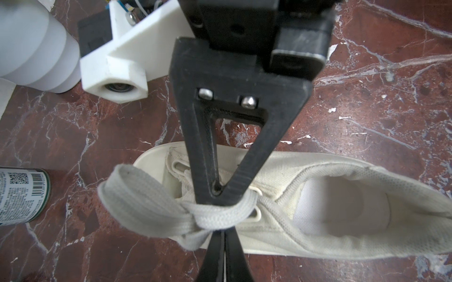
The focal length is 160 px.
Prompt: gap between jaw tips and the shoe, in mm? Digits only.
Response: 110

